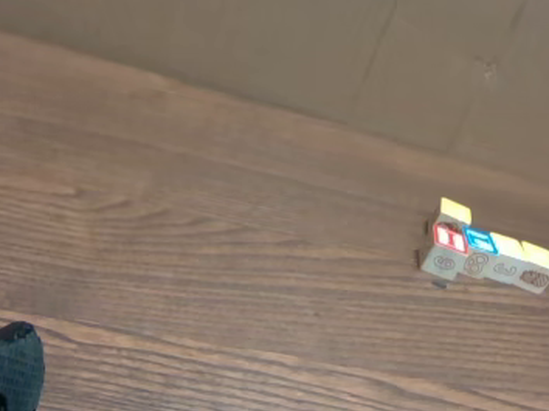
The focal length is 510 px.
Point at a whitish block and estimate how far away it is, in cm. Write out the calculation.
Position in the image: (444, 252)
Opposite edges: (434, 273), (453, 231)
Apparent size = √((453 − 434)² + (273 − 231)²) = 46 px
Physical size ≈ 3.9 cm
Depth = focal length × physical size ÷ apparent size = 510 × 3.9 ÷ 46 = 43.2 cm
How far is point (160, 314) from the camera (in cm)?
30.2
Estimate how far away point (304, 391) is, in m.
0.29
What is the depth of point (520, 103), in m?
0.65
